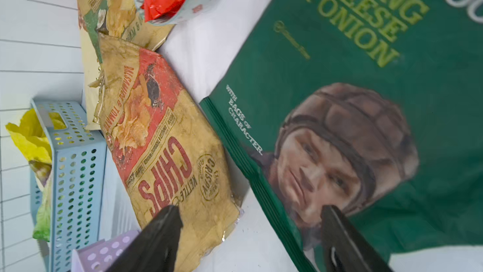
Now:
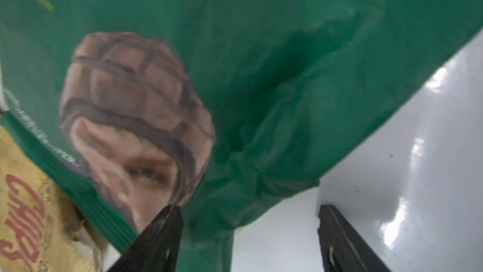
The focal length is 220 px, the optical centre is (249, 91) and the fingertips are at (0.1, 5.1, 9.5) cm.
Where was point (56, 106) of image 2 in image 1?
[284, 114]
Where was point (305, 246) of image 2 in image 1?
out of view
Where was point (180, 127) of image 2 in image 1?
[380, 161]
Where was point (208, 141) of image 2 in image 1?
[396, 178]
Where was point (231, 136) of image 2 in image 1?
[423, 182]
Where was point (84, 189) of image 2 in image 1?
[251, 171]
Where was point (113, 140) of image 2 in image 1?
[325, 151]
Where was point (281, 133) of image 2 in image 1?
[481, 196]
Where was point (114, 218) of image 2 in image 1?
[271, 201]
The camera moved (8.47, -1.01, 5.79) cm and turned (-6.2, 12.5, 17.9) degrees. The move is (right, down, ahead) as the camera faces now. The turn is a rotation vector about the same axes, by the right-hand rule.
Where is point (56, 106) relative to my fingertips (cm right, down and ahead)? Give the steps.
Same point in image 1: (284, 114)
Lens distortion: small
Without the rotation = (284, 114) rotated by (6.2, -12.5, -17.9) degrees = (238, 86)
Disparity in x = 238 - 56 = 182 px
Pixels from centre = 238 - 249 = -11 px
Depth = (focal length * move right - pixels from centre * move ahead) / disparity = (220 * 8.47 - (-11) * 5.79) / 182 = (1863.4 - (-63.69)) / 182 = 1927.09 / 182 = 10.6 cm
Right of the camera = (x - centre x) * depth / focal length = (56 - 249) * 10.6 / 220 = -9.3 cm
Down from the camera = (y - centre y) * depth / focal length = (106 - 91) * 10.6 / 220 = 0.7 cm
Offset = (right, down, depth) - fingertips = (-9.3, 0.7, 10.6) - (0.1, 5.1, 9.5) = (-9.4, -4.4, 1.1) cm
Is that point where the fingertips would close? no
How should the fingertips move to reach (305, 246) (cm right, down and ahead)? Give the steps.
Same point in image 1: out of view, so can't triangulate
Estimated depth ~ 10.3 cm
Right of the camera ~ 2.6 cm
Down from the camera ~ 6.8 cm
Offset = (right, down, depth) - fingertips = (2.6, 6.8, 10.3) - (0.1, 5.1, 9.5) = (2.5, 1.7, 0.8) cm
Is that point where the fingertips would close? no
